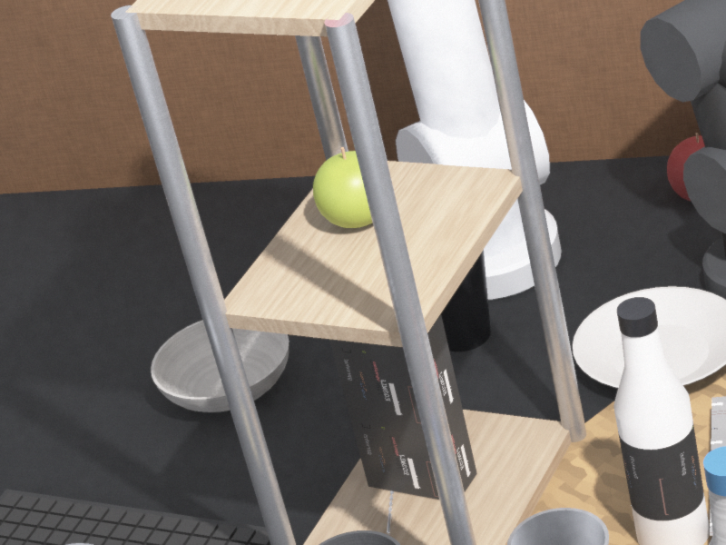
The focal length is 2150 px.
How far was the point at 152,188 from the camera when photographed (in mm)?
2437

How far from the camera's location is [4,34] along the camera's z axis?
93.16 inches

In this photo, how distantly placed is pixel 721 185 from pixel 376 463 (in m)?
0.403

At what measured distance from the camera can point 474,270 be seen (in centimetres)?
200.6

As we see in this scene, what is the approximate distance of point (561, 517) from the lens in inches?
67.31

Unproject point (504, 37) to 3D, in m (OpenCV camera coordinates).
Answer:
(0.111, -0.184, 1.688)

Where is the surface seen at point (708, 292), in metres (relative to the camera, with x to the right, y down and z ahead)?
(0.323, 0.018, 2.015)

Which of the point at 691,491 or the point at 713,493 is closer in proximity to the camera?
the point at 713,493

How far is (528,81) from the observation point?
2255 mm

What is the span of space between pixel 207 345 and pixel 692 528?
1.895ft

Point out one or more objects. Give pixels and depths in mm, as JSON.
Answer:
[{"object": "bottle", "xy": [657, 436], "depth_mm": 1691}]

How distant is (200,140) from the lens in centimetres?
239.2

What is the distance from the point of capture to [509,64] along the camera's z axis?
1701mm

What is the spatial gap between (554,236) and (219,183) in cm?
45.6

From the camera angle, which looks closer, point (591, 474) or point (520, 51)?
point (591, 474)

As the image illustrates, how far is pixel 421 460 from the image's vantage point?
184.1 cm

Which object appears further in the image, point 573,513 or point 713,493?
point 573,513

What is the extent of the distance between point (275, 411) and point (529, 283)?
0.283m
